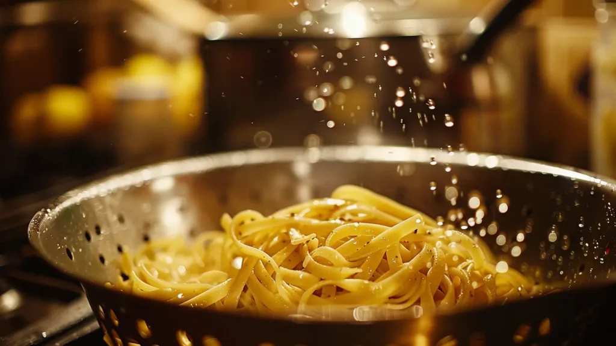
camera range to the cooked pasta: 36.1 cm
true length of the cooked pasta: 17.5 cm
